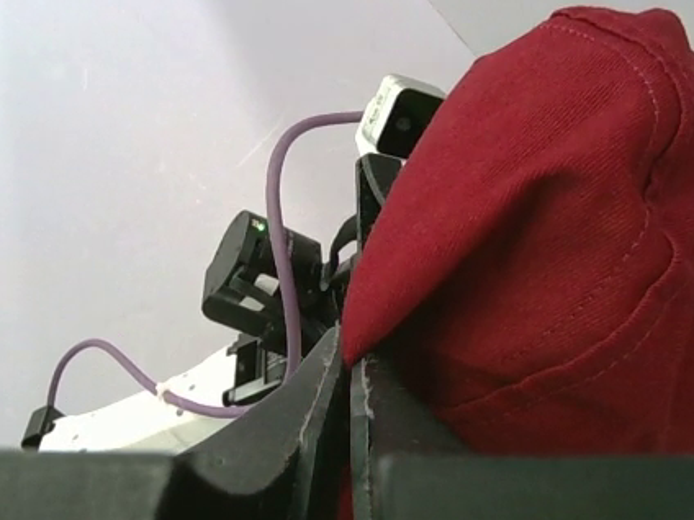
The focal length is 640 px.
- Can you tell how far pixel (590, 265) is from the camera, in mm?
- Estimated at 125mm.
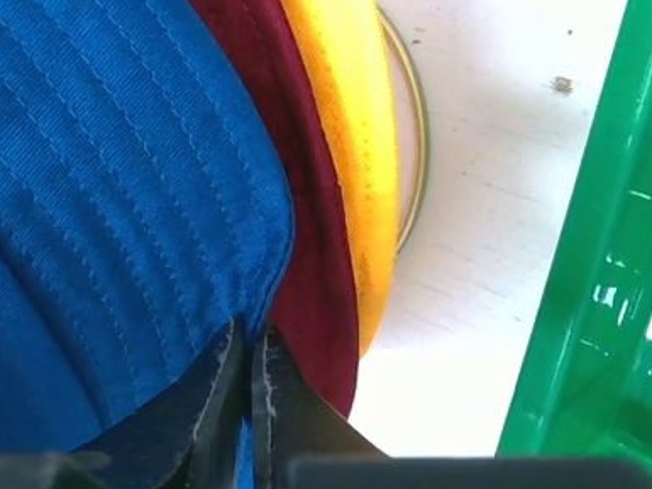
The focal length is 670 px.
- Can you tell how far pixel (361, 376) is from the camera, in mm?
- Estimated at 297mm.
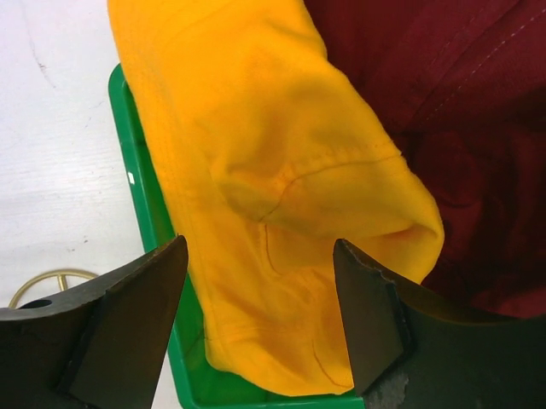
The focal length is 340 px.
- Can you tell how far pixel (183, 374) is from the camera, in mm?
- Estimated at 232mm.
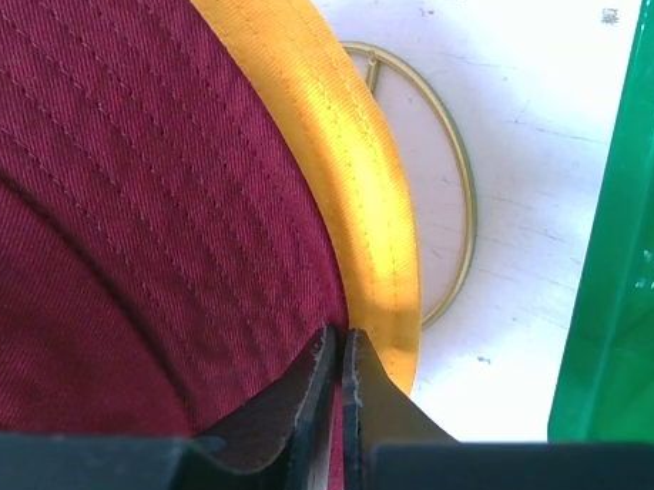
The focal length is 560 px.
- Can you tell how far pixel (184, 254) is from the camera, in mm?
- Estimated at 160mm.
